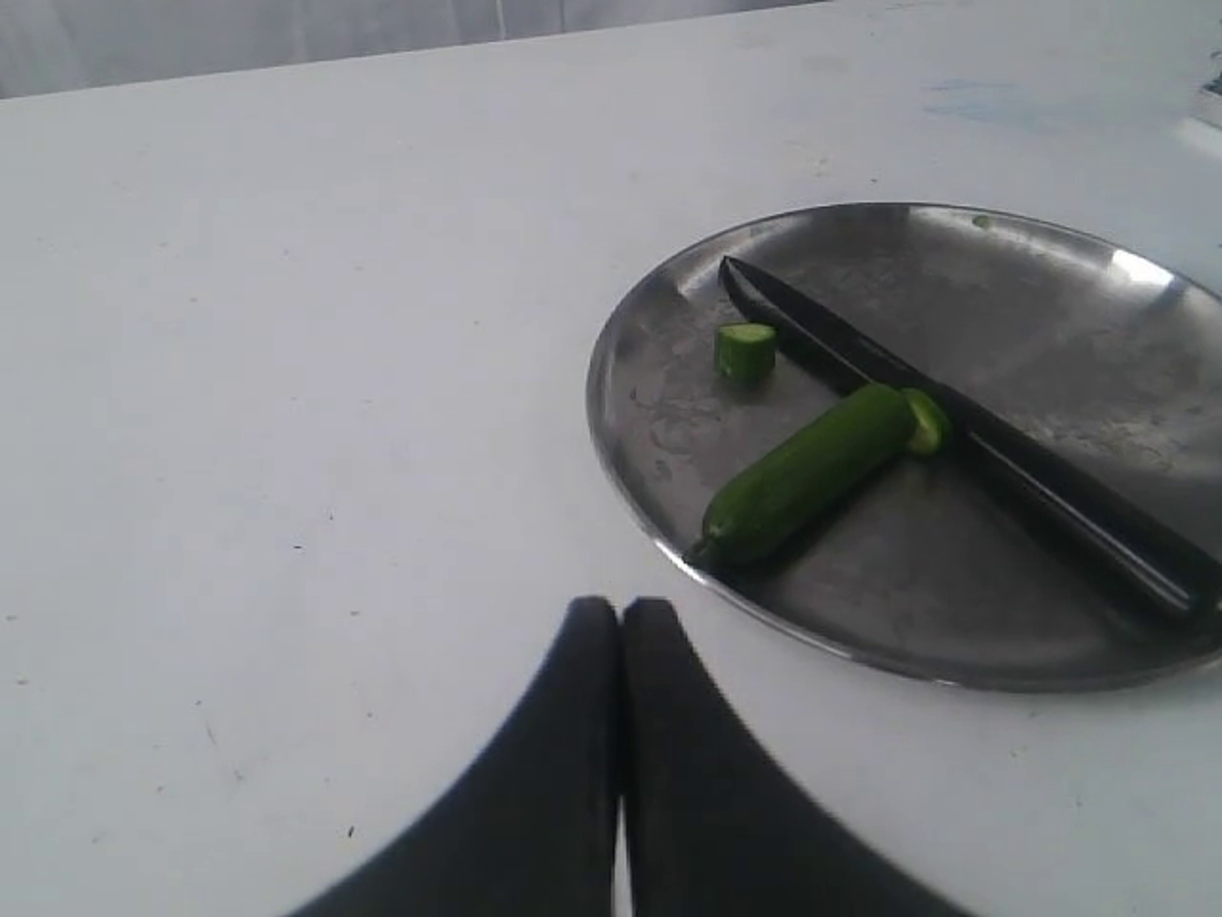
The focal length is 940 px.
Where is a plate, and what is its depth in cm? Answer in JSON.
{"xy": [1079, 339], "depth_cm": 38.0}
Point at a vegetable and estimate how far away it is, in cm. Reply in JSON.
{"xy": [745, 348], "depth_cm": 36.5}
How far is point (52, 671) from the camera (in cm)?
28.6
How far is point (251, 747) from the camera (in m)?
0.264
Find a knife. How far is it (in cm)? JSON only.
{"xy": [1142, 562], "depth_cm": 28.7}
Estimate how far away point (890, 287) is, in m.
0.414
